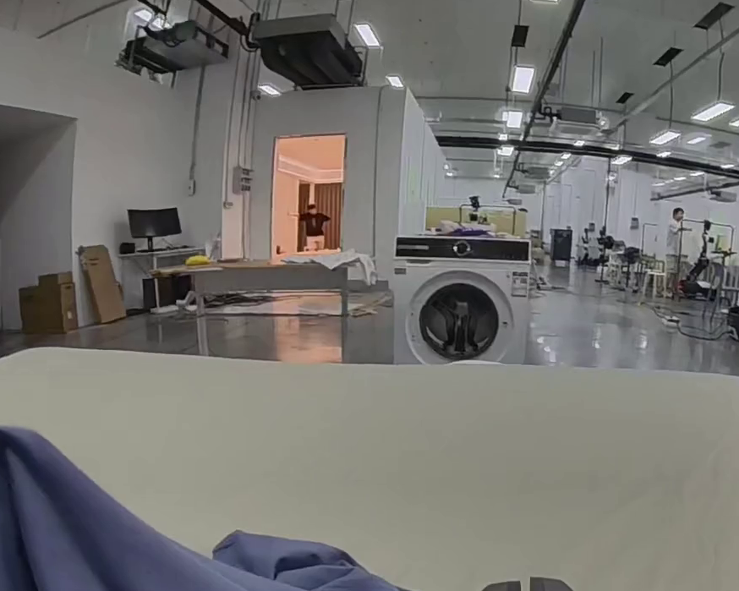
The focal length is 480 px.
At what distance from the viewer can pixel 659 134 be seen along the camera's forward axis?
701.6 centimetres

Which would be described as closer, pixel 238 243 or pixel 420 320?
pixel 420 320

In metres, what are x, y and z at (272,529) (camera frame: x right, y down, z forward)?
(-0.102, 0.209, 0.416)

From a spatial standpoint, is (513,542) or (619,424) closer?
(513,542)

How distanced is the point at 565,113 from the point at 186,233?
20.751 feet

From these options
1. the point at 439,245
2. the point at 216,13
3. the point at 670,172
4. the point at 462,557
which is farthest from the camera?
the point at 670,172

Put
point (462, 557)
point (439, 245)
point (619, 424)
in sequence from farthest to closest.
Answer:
point (439, 245), point (619, 424), point (462, 557)

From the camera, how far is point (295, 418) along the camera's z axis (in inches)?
27.67

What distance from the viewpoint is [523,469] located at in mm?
499

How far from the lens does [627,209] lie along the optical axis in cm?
708.1

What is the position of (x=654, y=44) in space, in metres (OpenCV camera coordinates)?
(4.868, -5.071, 7.303)

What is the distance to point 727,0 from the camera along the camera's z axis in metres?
5.256

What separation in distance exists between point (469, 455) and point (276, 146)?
23.654ft

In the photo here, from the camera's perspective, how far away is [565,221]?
24.882 ft

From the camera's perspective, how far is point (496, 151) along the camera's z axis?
7.854 metres

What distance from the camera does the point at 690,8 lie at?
5.831 meters

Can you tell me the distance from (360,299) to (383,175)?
74.48 inches

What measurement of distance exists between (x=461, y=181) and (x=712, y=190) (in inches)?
170.57

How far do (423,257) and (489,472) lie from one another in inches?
62.53

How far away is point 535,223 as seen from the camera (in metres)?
7.718

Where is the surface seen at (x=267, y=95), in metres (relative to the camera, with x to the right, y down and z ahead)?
(-1.699, -3.019, 7.074)

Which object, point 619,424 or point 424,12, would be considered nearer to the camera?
point 619,424

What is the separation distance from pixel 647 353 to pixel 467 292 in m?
2.197
